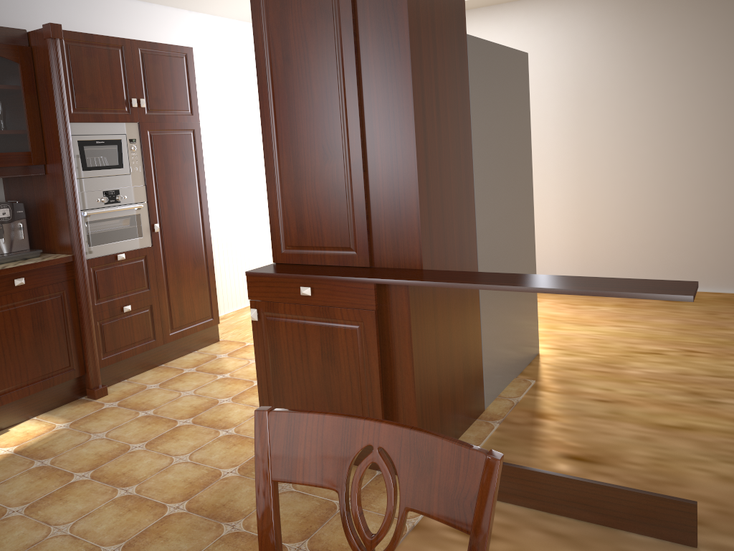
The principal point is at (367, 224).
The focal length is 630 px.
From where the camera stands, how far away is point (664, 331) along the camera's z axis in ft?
13.3

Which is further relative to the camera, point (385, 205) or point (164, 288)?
point (164, 288)

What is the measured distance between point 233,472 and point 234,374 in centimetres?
120

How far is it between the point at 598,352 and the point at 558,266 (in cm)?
188

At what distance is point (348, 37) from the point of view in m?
2.46

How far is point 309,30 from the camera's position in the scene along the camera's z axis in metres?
2.54

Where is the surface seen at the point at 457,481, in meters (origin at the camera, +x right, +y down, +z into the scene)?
(0.10, 0.28, 0.70)

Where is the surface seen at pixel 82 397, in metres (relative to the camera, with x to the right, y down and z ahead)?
(-1.59, 0.97, 3.56)

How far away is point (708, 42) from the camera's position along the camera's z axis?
4.74 meters

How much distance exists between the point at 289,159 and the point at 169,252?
5.68ft

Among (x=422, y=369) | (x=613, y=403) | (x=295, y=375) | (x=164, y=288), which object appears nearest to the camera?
(x=422, y=369)

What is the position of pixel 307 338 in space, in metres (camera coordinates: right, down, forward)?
(-0.24, 0.46, 2.55)

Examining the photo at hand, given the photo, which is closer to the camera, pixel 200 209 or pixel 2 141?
pixel 2 141

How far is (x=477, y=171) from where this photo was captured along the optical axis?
2.94m

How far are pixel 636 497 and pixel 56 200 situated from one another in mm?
3112

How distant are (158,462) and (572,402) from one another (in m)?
1.93

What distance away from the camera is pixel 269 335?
2.65m

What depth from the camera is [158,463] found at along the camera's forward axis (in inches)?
107

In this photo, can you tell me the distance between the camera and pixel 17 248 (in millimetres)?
3441

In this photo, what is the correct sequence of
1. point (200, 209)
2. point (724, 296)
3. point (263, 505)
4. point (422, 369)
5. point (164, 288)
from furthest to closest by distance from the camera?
point (724, 296)
point (200, 209)
point (164, 288)
point (422, 369)
point (263, 505)

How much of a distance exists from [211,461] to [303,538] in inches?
29.0

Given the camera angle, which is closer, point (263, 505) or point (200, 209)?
point (263, 505)

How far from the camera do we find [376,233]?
253cm
